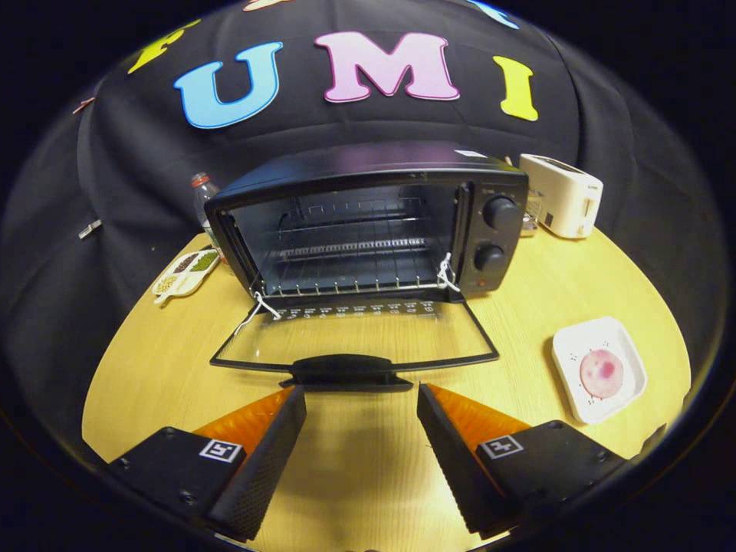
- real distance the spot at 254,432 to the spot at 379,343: 20 centimeters.
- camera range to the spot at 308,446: 18 centimeters.
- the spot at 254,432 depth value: 8 centimeters.
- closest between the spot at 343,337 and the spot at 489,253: The spot at 489,253.
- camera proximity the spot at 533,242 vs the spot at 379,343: The spot at 379,343.
